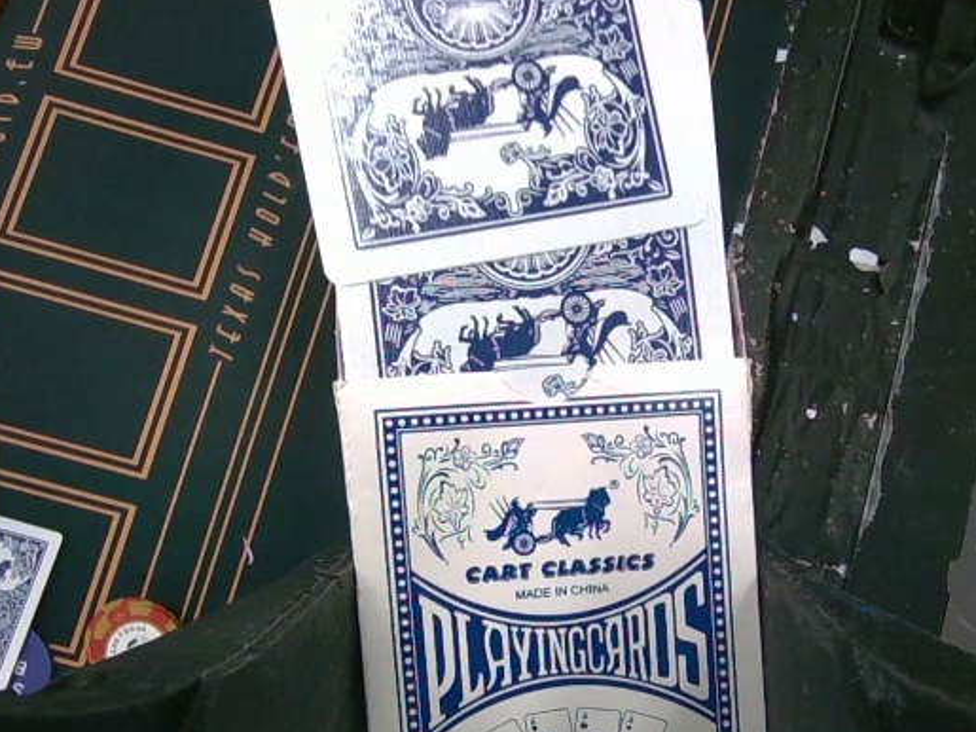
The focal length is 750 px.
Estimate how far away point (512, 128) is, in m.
0.12
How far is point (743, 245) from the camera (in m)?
0.40
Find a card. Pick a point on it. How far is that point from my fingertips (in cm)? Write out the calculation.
Where the fingertips would meet: pixel (564, 546), depth ≈ 14.9 cm
Card: pixel (476, 126), depth ≈ 12.0 cm
Forward = object depth - fingertip depth = 12.0 - 14.9 = -2.9 cm
Right of the fingertips ≈ -1.4 cm
Down from the fingertips ≈ -7.2 cm
Total distance = √(forward² + right² + down²) = √((-2.9)² + (-1.4)² + (-7.2)²) = 7.9 cm
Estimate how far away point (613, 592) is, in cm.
10.9
